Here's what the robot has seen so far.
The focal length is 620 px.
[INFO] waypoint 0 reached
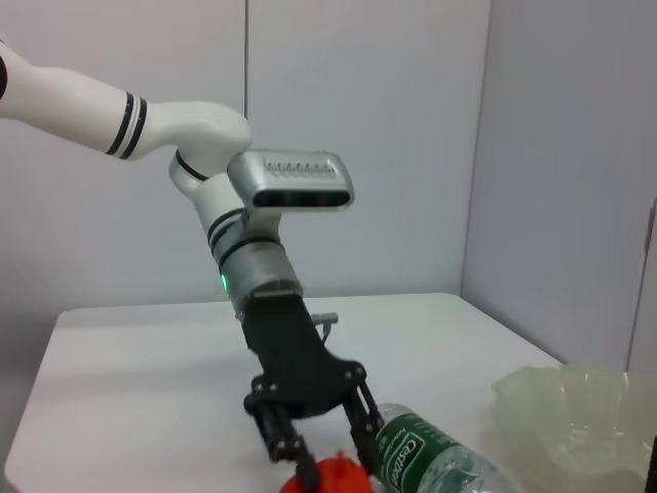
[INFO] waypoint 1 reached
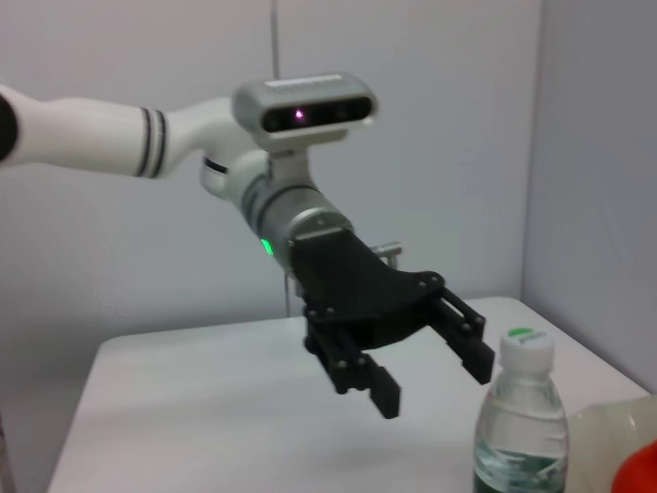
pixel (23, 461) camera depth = 87.9 cm
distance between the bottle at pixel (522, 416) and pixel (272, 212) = 21.1 cm
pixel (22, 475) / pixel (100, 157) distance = 64.1 cm
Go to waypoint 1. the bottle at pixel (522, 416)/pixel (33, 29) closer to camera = the bottle at pixel (522, 416)
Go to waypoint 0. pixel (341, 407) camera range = 62.6 cm
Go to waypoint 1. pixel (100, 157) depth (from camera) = 45.1 cm
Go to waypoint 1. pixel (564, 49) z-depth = 79.4 cm
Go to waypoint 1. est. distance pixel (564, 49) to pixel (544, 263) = 28.8 cm
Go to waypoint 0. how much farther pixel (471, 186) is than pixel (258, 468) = 48.3 cm
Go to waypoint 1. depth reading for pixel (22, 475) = 88.4 cm
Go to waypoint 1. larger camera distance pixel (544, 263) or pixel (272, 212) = pixel (544, 263)
